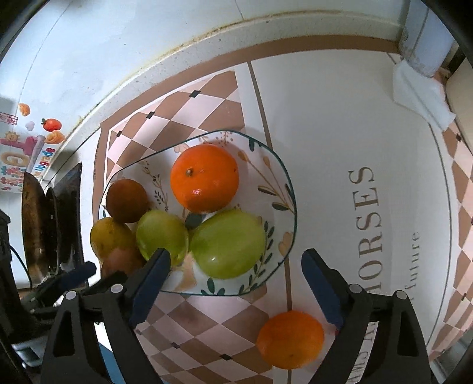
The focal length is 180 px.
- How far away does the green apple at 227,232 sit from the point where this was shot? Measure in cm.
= 13.8
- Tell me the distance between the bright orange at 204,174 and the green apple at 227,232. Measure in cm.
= 4.9
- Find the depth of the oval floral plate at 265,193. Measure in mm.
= 167
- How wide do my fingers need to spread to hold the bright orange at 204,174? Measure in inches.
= 2.4
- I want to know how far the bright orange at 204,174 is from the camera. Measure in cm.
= 14.1
